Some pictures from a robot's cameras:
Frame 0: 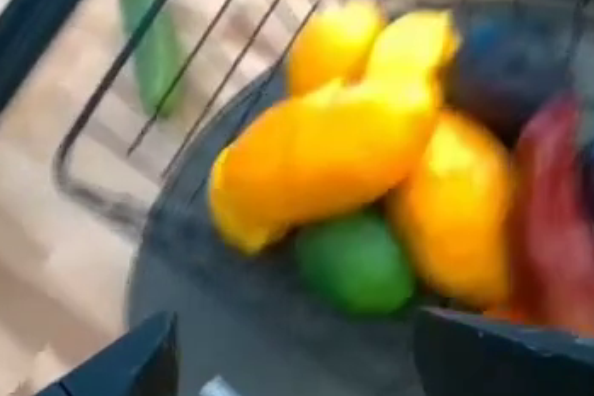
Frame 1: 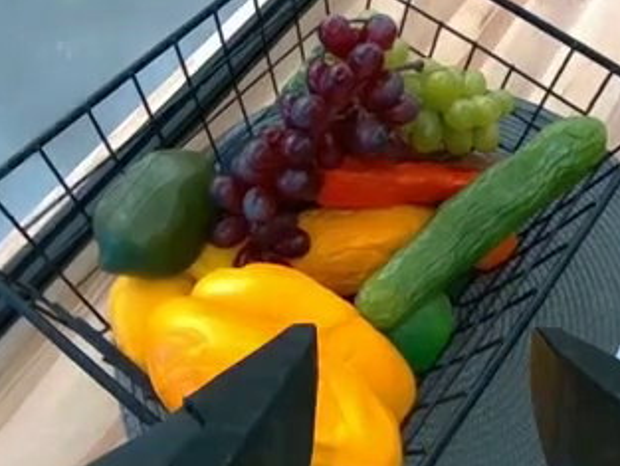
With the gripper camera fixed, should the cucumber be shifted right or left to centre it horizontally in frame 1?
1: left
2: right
1
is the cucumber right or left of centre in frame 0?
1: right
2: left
2
